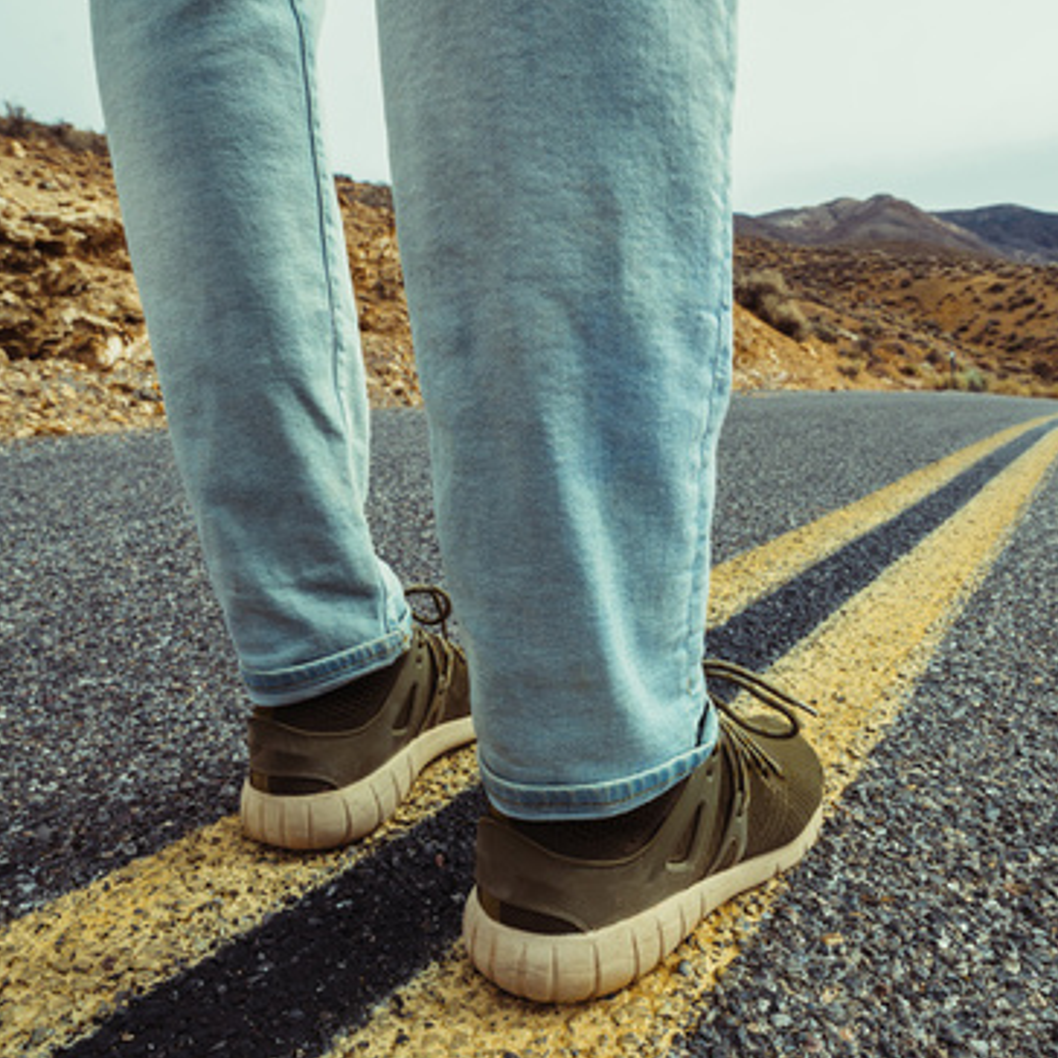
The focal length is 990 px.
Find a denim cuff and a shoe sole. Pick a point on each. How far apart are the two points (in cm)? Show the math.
Denim cuff: pixel (597, 792), depth ≈ 53.4 cm
Shoe sole: pixel (617, 940), depth ≈ 53.4 cm
Difference across the image ≈ 8.1 cm
Depth difference = 53.4 − 53.4 = 0.0 cm
Total distance = √(difference across the image² + depth difference²) = √(8.1² + 0.0²) = 8.1 cm
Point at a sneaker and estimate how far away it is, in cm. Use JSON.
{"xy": [643, 861], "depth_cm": 55.5}
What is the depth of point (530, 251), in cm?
43.8
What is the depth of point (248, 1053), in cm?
48.0
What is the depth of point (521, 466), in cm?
46.6
